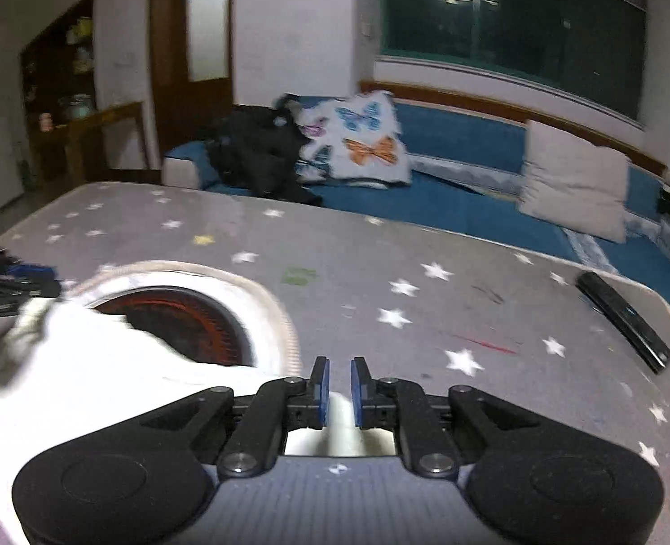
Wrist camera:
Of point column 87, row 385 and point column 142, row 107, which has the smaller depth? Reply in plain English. Pretty sure it's point column 87, row 385.
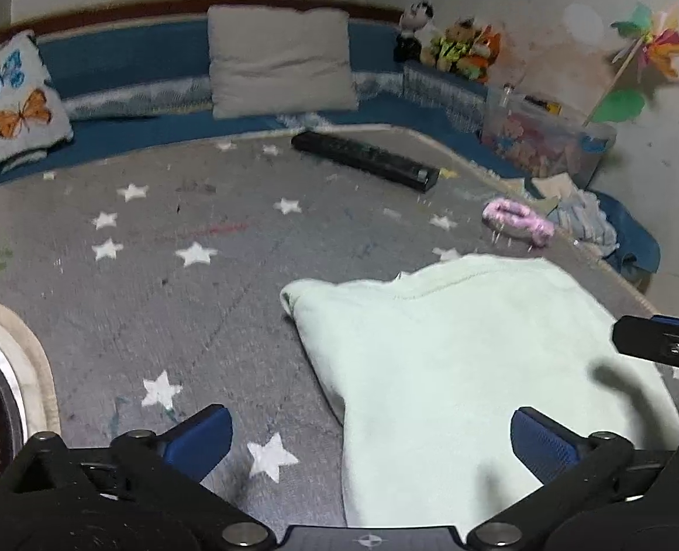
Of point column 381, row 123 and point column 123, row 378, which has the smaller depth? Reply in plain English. Pretty sure it's point column 123, row 378.
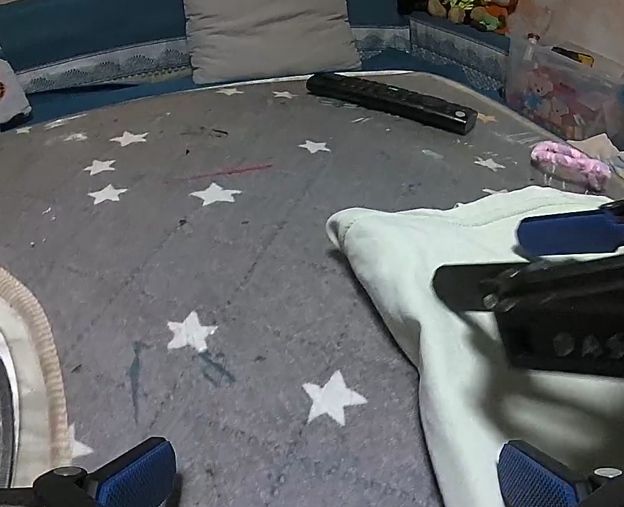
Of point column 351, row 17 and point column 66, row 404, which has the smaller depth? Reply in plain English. Pretty sure it's point column 66, row 404.
